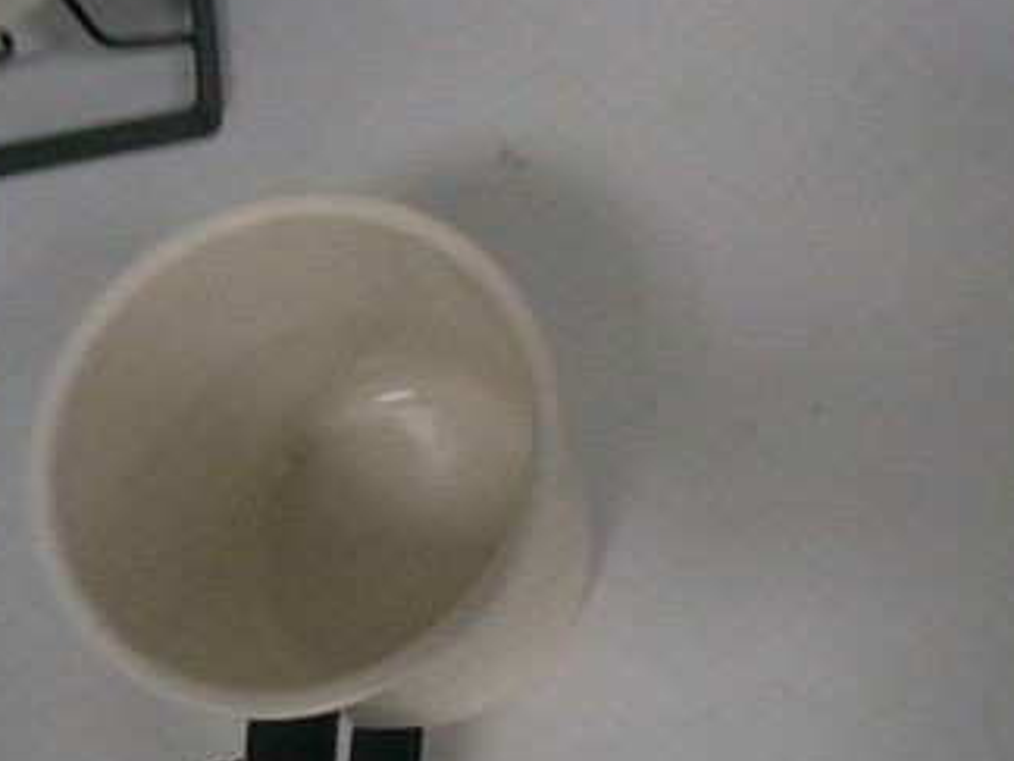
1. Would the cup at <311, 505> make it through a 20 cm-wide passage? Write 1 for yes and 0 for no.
1
